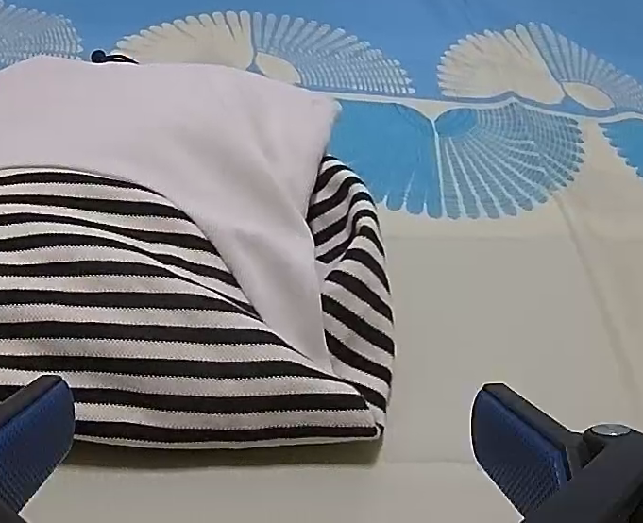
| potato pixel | No potato visible. |
| camera-to-spot at 482,147 distance | 555 mm. |
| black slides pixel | Black slides not visible. |
| white panel visible | Yes. |
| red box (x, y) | Red box not visible. |
| the spot at 260,366 distance to camera | 318 mm. |
